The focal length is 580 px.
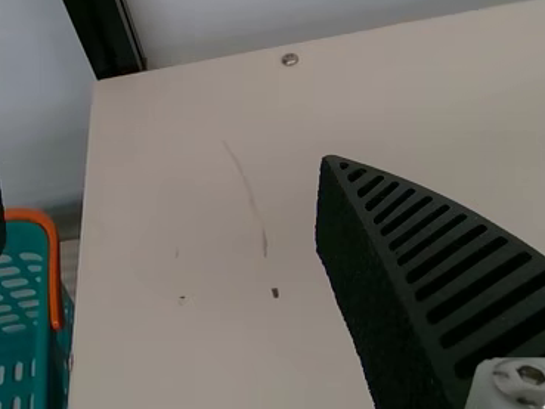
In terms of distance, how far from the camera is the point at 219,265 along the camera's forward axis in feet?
1.229

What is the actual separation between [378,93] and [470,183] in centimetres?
9.9

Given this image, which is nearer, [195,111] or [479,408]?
[479,408]

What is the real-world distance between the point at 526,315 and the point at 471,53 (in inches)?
16.34

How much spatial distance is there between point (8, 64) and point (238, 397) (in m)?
0.376

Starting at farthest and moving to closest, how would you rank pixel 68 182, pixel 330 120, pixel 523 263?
pixel 68 182
pixel 330 120
pixel 523 263

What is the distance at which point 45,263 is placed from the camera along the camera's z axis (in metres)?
0.419

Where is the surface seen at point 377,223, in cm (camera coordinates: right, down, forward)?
(1.9, 0.3, 11.1)

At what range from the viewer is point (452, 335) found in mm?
88

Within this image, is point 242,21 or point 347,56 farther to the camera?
point 242,21

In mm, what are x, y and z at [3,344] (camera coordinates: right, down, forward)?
(-286, 150, 592)

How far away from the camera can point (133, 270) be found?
0.376 meters

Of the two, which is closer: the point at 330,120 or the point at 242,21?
the point at 330,120

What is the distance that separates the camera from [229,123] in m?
0.443

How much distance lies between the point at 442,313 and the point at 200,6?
459 mm

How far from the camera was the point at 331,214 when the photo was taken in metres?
0.128

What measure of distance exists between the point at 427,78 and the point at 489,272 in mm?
382

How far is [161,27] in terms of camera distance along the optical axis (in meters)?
0.510

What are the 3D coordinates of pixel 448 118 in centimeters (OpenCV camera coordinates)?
(12.4, -6.2, 42.8)

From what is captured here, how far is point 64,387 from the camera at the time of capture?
38.0 centimetres

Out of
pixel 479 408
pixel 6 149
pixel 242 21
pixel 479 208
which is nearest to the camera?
pixel 479 408

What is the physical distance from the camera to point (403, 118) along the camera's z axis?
0.431m

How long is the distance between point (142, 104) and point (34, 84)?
0.485ft
